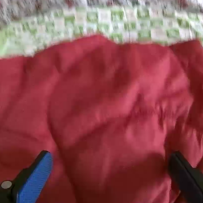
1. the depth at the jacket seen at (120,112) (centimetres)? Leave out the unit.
12.9
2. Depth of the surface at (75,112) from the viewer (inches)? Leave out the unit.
5.4
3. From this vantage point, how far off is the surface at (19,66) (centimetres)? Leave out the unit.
24.5
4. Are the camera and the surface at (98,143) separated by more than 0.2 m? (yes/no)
No
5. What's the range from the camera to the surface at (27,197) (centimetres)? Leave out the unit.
6.8
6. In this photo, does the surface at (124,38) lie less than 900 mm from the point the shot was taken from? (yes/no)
Yes
